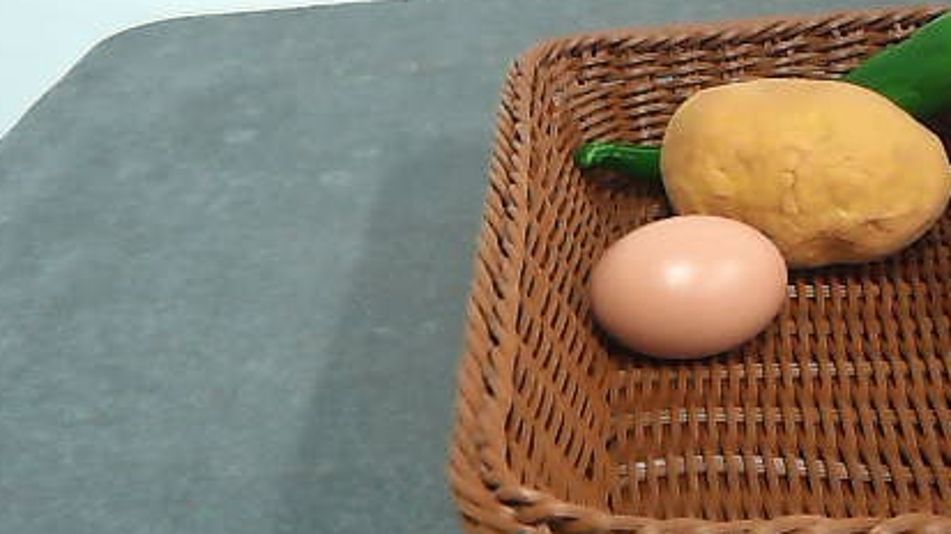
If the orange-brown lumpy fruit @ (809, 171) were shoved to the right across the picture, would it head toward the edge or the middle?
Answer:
The edge.
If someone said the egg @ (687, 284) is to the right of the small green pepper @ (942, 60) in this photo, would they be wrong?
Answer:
Yes.
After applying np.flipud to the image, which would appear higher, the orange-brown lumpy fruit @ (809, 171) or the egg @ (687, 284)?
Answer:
The egg.
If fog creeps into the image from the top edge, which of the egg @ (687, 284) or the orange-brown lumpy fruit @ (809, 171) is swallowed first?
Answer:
The orange-brown lumpy fruit.
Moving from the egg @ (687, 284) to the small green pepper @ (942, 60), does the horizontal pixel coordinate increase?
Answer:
Yes.
